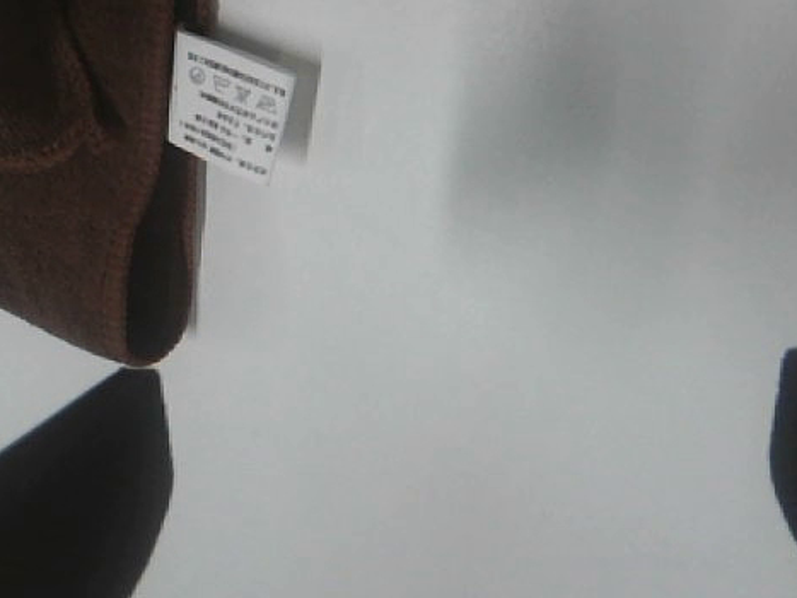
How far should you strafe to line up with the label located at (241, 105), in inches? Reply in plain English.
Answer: Compared with the fingertips, the label located at (241, 105) sits off to the side by 1.6 in to the left.
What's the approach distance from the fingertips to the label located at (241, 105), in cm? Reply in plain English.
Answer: The along-axis distance from the fingertips to the label located at (241, 105) works out to 6.2 cm.
